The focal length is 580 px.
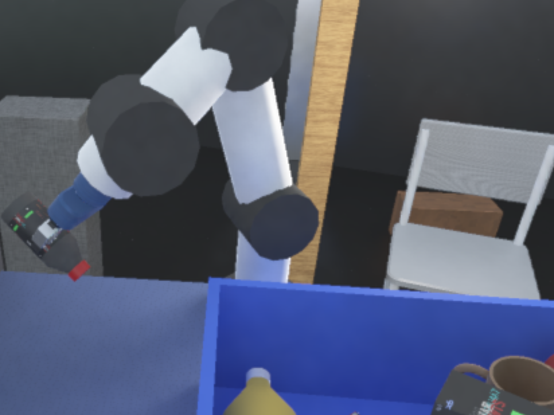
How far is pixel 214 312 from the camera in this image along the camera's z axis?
64.2 cm

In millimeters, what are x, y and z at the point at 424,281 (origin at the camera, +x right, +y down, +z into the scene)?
(445, 238, 1901)

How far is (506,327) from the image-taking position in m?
0.74

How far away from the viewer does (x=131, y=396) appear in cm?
73.1

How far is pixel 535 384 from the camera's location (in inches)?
26.29

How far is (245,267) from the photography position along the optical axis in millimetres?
871

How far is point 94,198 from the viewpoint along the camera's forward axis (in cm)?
66.7

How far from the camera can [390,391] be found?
2.558 ft

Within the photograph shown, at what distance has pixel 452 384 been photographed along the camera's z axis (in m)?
0.54

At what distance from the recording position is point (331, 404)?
766 mm
